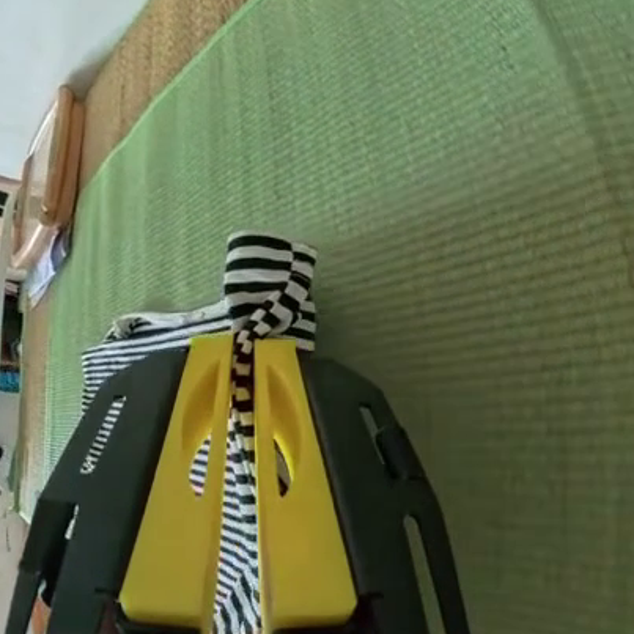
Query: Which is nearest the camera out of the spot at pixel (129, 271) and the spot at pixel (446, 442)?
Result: the spot at pixel (446, 442)
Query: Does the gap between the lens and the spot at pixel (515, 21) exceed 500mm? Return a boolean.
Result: false
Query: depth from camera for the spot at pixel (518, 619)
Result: approx. 194mm
